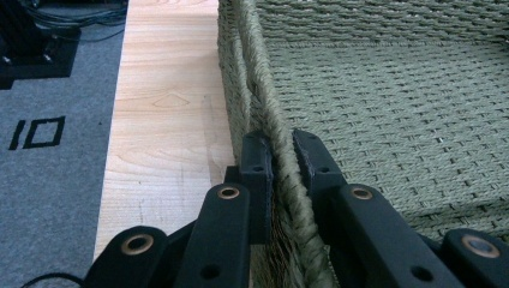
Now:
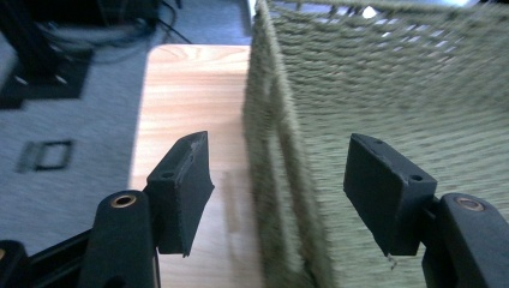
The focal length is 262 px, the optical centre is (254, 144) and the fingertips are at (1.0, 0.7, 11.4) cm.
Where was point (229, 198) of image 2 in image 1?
[207, 117]
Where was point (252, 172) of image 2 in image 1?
[227, 95]
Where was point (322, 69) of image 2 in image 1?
out of view
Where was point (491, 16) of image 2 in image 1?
out of view
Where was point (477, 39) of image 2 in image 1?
out of view
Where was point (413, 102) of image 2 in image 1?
[383, 36]
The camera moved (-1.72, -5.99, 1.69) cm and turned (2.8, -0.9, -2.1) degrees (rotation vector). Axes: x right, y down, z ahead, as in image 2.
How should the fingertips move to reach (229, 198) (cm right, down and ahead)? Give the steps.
In image 1: (207, 117)
Lens distortion: small
Corrected for the turn = (207, 117) rotated by (-2.8, 0.9, 2.1) degrees = (212, 128)
Shift in y = 128 - 198 = -70 px
Pixels from centre = 128 - 144 = -16 px
Depth = (focal length · move down - pixels from centre · move ahead) / shift = (262 · (-5.99) - (-16) · 1.69) / (-70) = (-1569.38 - (-27.04)) / (-70) = -1542.34 / (-70) = 22.0 cm
Right of the camera = (x - centre x) · depth / focal length = (229 - 254) · 22.0 / 262 = -2.1 cm
Down from the camera = (y - centre y) · depth / focal length = (198 - 144) · 22.0 / 262 = 4.5 cm
From the fingertips = (right, down, depth) - fingertips = (-2.1, 4.5, 22.0) - (1.0, 0.7, 11.4) = (-3.1, 3.8, 10.6) cm
Is that point where the fingertips would close? no
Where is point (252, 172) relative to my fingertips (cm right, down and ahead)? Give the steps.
In image 1: (227, 95)
Lens distortion: small
Corrected for the turn = (227, 95) rotated by (-2.8, 0.9, 2.1) degrees = (233, 107)
Shift in y = 107 - 172 = -65 px
Pixels from centre = 107 - 144 = -37 px
Depth = (focal length · move down - pixels from centre · move ahead) / shift = (262 · (-5.99) - (-37) · 1.69) / (-65) = (-1569.38 - (-62.53)) / (-65) = -1506.85 / (-65) = 23.2 cm
Right of the camera = (x - centre x) · depth / focal length = (252 - 254) · 23.2 / 262 = -0.2 cm
Down from the camera = (y - centre y) · depth / focal length = (172 - 144) · 23.2 / 262 = 2.5 cm
From the fingertips = (right, down, depth) - fingertips = (-0.2, 2.5, 23.2) - (1.0, 0.7, 11.4) = (-1.2, 1.8, 11.8) cm
Is that point where the fingertips would close? no
